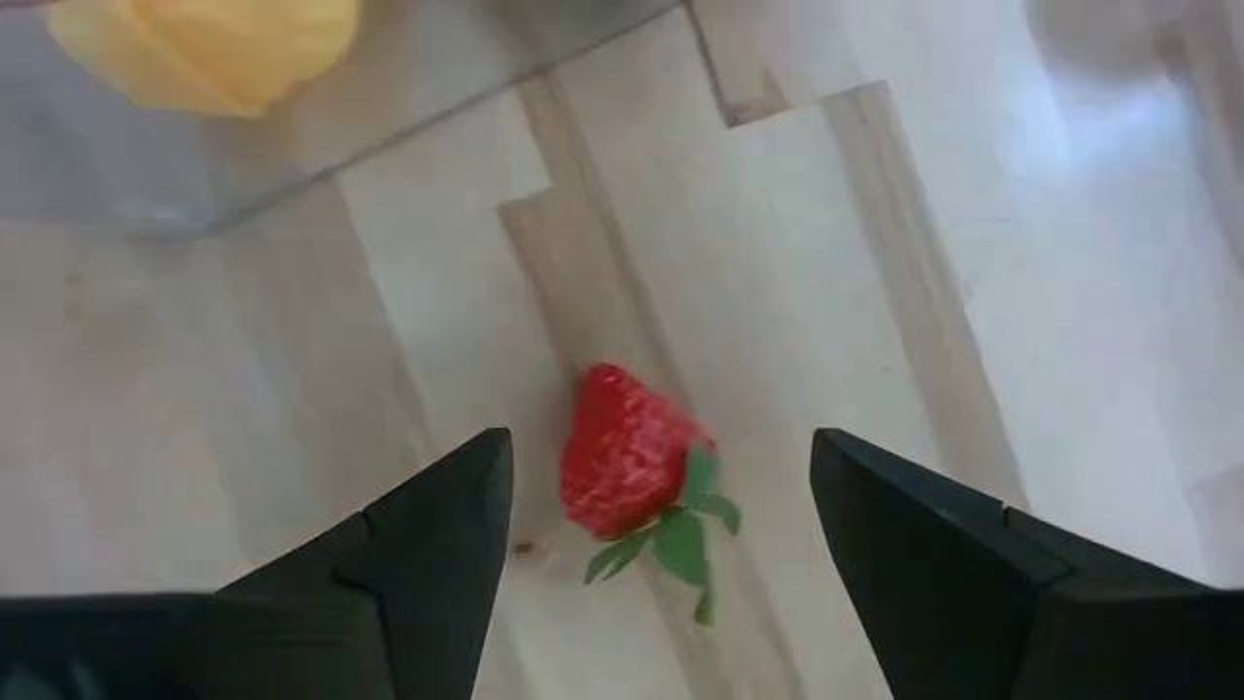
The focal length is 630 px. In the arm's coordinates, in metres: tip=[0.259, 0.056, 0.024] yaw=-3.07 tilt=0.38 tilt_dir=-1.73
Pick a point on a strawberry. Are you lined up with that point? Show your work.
Strawberry: pixel (626, 473)
Where the gripper would land: (670, 448)
Gap right in the image ~ -0.008 m
Gap up in the image ~ -0.004 m
Image right, in the arm's axes = (cos(yaw), sin(yaw)) = (cos(-3.07), sin(-3.07)) = (-0.997, -0.072)
Image up, in the arm's axes = (-sin(yaw), cos(yaw)) = (0.072, -0.997)
Move = gap right * image right + gap up * image up = -0.008 * (-0.997, -0.072) + (-0.004) * (0.072, -0.997) = (0.008, 0.005) m
New position = tip + move = (0.259, 0.056) + (0.008, 0.005) = (0.267, 0.061) m
Distance to move = sqrt(0.008**2 + 0.005**2) = 0.009 m
Lined up (within 0.02 m)? 0.009 < 0.02, so yes
